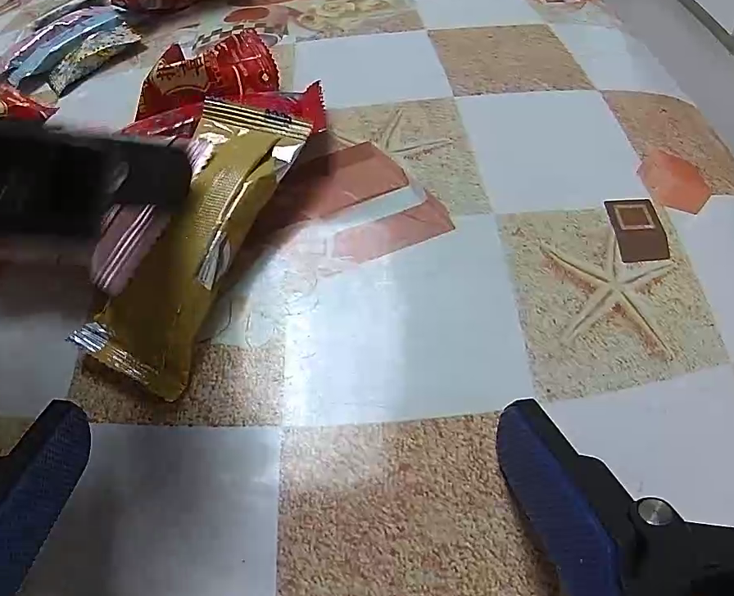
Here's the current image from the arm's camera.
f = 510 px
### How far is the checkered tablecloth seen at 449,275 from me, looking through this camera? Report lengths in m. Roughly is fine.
~0.15 m

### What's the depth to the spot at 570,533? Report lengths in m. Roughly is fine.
~0.08 m

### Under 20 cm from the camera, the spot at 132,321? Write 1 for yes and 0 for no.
1

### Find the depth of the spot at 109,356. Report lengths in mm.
~127 mm

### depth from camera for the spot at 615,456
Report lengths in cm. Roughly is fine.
~11 cm

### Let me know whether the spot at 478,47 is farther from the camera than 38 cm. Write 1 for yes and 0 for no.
0

